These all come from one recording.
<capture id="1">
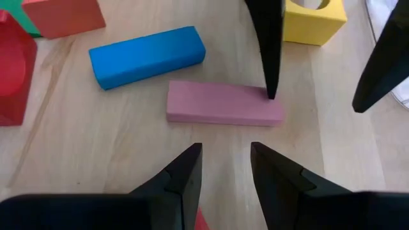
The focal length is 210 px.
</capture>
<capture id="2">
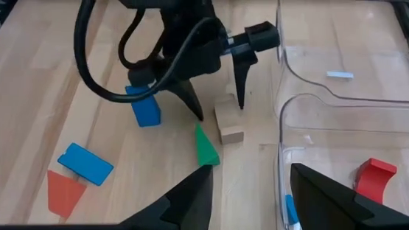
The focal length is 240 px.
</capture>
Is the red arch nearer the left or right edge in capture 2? right
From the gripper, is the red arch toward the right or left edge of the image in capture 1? left
